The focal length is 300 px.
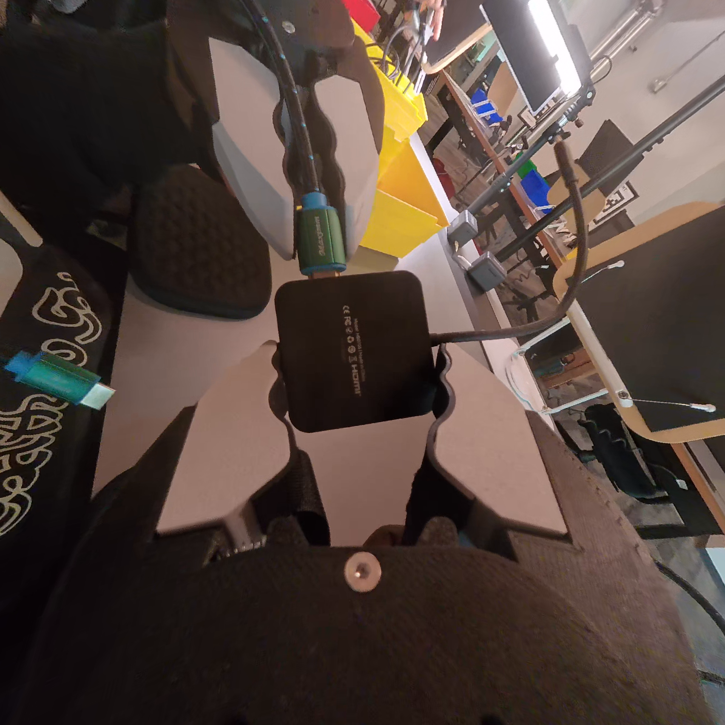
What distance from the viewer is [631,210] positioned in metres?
3.855

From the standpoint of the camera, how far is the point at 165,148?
0.732ft

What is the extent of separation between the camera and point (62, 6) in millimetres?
660

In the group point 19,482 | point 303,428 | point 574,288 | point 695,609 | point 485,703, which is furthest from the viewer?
point 695,609

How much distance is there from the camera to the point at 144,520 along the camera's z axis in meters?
0.061

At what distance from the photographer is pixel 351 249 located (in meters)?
0.138

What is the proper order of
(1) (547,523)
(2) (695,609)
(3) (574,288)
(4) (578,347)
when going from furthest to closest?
(2) (695,609), (4) (578,347), (3) (574,288), (1) (547,523)

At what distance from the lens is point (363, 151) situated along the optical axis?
14.3cm

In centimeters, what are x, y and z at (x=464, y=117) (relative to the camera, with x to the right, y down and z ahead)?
(82.0, -197.4, 245.2)

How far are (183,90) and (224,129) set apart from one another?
0.060 meters

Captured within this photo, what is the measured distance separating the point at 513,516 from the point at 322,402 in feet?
0.247

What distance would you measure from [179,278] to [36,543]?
203 millimetres

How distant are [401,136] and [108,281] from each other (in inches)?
35.75

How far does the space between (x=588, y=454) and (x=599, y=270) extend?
178.7 cm

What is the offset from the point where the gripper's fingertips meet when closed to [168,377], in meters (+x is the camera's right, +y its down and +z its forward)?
(-0.155, 0.020, 0.098)

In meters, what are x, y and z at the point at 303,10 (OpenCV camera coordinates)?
(-0.028, -0.166, 0.144)

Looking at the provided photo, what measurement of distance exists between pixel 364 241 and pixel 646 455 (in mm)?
1653

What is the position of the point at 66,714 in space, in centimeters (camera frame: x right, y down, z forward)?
(-3.6, 4.3, 3.7)

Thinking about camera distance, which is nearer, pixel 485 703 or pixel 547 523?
pixel 485 703

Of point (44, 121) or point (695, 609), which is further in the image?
point (695, 609)

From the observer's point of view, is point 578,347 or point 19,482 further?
point 578,347

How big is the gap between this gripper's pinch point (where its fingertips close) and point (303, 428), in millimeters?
48

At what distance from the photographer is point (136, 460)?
209mm

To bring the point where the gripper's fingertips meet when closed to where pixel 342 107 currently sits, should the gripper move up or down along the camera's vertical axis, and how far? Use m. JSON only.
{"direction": "up", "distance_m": 0.113}

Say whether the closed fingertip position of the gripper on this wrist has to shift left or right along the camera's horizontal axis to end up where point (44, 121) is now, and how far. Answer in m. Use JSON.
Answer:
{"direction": "left", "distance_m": 0.206}

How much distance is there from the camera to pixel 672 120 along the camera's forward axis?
45.97 inches

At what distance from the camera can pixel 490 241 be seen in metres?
3.081
